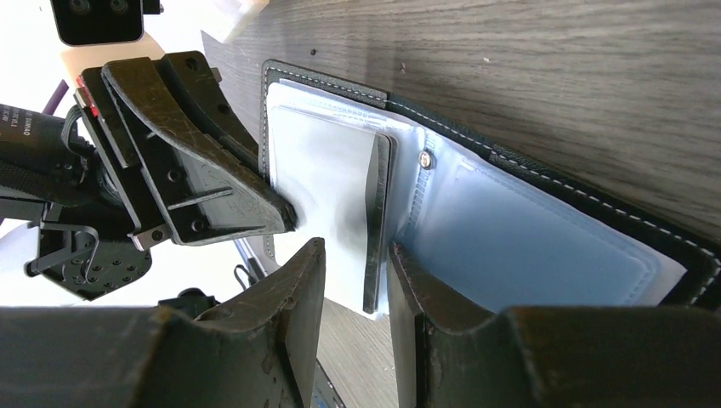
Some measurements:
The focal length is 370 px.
(1) Roughly how far is the spot at x=561, y=261 from the spot at x=35, y=260 in the actual scene? Roughly is fine.
Solution: Approximately 337 mm.
(2) Roughly how far is the spot at x=298, y=25 from the spot at x=525, y=113 in the actual scene? Roughly is fine.
Solution: Approximately 177 mm.
(3) Roughly how far is the spot at x=570, y=168 from the spot at x=633, y=29 in the actual scene? Roughly is fine.
Solution: Approximately 35 mm.
(4) Compute the depth of the spot at x=298, y=25 in camera coordinates. Roughly is fine.
Solution: Approximately 233 mm.
(5) At what distance from the camera does the spot at x=190, y=156 appear? Roughly is fine.
Solution: Approximately 181 mm.
(6) Checking: how far is the spot at x=570, y=168 from my camera right now? Roughly is fine.
Solution: Approximately 99 mm.
(7) Which has more distance from the camera: the spot at x=633, y=29 or the spot at x=525, y=113?
Solution: The spot at x=525, y=113.
